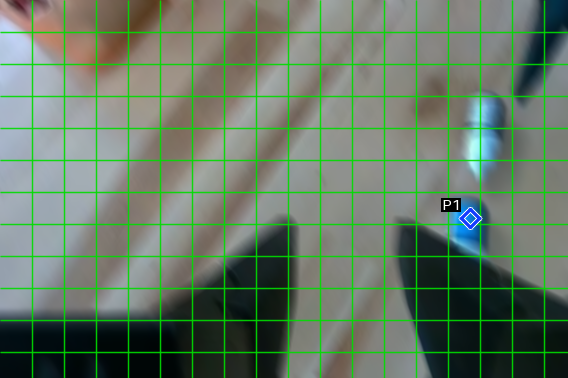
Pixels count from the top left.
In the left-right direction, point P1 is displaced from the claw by 7.3 cm to the right.
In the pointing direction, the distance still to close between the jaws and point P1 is 9.1 cm.
